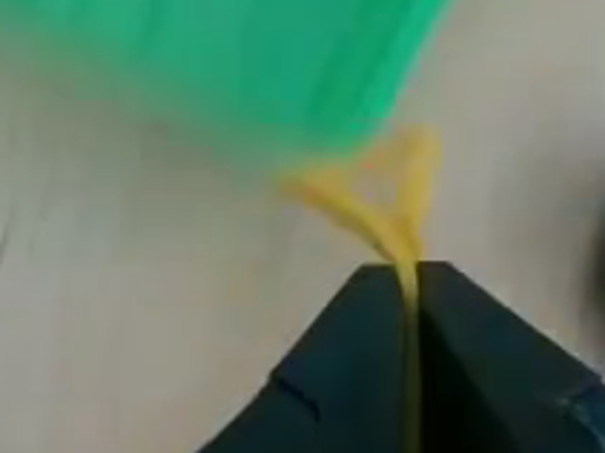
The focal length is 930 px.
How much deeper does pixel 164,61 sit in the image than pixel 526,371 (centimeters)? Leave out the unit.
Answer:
12.4
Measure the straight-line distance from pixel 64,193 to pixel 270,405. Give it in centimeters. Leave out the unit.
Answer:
13.3
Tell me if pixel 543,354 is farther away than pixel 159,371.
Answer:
no
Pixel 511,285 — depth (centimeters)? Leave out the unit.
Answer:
20.0
